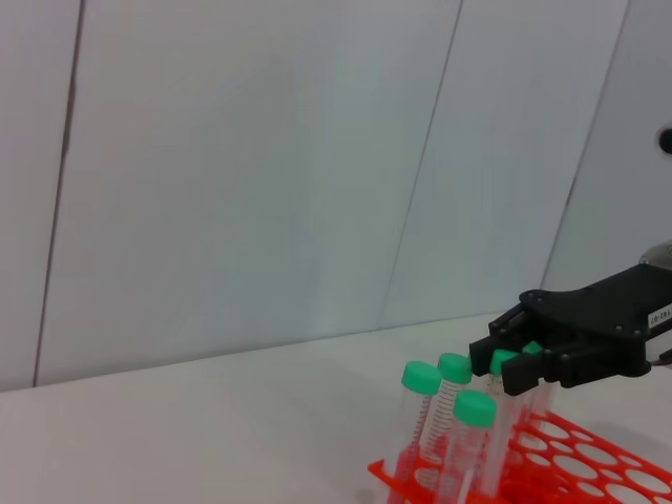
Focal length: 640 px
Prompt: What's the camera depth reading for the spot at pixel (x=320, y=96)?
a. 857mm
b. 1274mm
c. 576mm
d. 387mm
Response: c

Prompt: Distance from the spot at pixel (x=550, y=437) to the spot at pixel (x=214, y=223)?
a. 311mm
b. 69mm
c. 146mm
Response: a

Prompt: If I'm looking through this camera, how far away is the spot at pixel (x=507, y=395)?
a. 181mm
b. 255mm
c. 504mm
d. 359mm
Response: d

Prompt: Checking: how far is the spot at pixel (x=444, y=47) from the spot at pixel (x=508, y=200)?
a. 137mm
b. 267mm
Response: b

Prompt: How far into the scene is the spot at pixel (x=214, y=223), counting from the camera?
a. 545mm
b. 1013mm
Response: a

